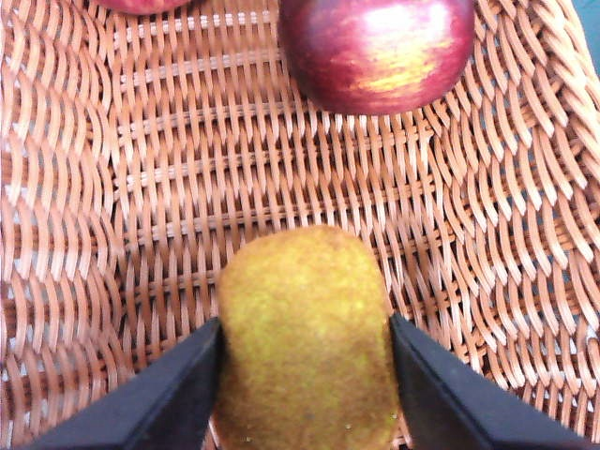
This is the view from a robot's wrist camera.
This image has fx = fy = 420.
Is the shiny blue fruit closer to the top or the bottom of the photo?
The shiny fruit is dark red rather than blue, and it is at the top.
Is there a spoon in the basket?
No, there is no spoon.
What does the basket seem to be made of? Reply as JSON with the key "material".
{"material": "wicker"}
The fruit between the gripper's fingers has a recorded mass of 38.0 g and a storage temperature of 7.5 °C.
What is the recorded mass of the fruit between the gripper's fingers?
38.0 g
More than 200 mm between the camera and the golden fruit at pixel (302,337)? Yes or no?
No.
